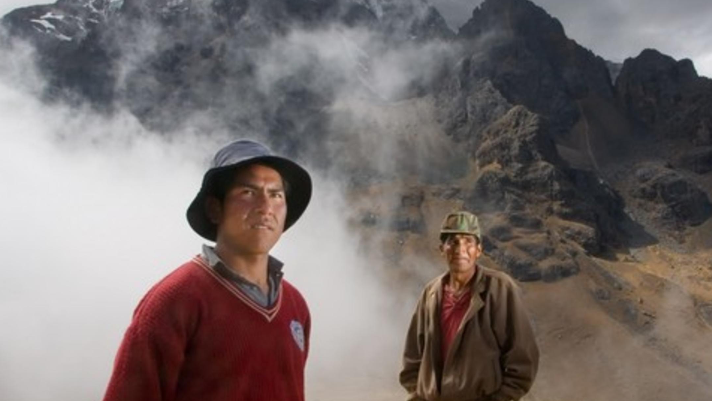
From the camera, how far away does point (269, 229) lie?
2716 mm

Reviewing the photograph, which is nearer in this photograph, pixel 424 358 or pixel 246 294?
pixel 246 294

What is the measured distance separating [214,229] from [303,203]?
1.36 ft

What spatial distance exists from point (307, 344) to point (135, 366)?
2.69 ft

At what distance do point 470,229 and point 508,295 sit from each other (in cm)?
59

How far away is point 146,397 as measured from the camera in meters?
2.34

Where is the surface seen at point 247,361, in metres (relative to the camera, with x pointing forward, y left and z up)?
(2.51, 0.38, -0.57)

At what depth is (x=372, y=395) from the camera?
6817 cm

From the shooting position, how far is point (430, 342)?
526 centimetres

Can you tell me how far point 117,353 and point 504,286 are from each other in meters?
3.48

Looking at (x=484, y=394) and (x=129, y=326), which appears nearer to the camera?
(x=129, y=326)

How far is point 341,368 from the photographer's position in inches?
3079

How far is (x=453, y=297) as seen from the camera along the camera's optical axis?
5345mm

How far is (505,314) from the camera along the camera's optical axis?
505cm

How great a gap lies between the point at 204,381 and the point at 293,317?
20.7 inches

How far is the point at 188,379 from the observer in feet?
8.01

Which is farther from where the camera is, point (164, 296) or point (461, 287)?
point (461, 287)

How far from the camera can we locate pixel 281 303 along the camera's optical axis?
2.78 metres

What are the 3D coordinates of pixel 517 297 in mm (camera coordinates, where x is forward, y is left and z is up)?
(5108, -1186, -718)

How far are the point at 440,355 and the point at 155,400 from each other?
3188mm

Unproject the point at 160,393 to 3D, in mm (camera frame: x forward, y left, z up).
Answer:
(2372, 639, -639)
